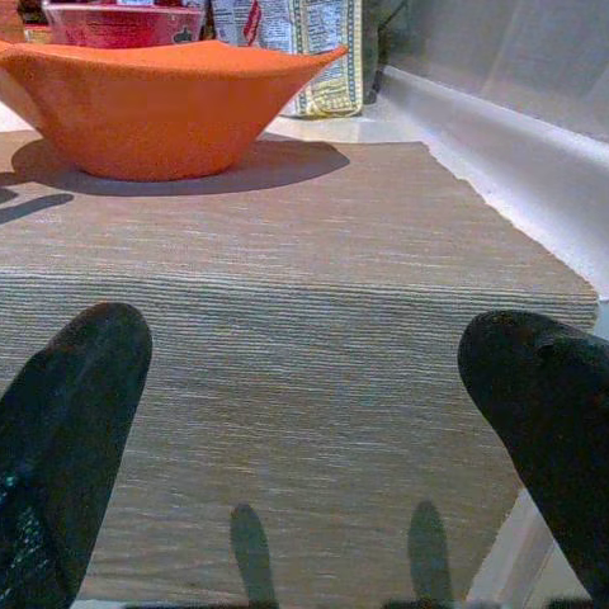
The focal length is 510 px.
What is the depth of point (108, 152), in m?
0.243
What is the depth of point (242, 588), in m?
0.245
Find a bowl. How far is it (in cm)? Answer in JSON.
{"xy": [100, 26], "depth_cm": 38.8}
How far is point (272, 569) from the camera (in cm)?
23.5
